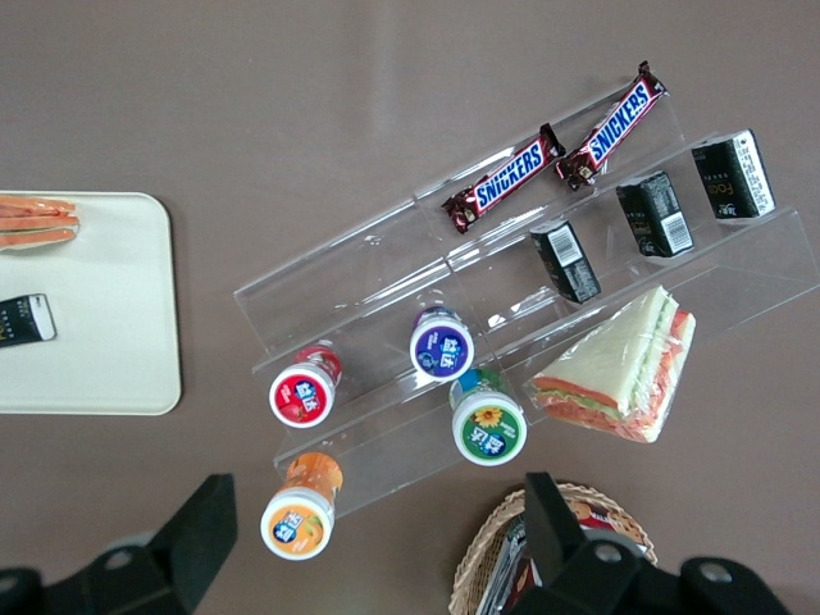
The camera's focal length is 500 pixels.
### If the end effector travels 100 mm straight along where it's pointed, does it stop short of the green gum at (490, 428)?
yes

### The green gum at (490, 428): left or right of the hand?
right

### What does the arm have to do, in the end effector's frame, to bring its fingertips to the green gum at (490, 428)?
64 mm to the right; 64 mm down; 209 mm forward

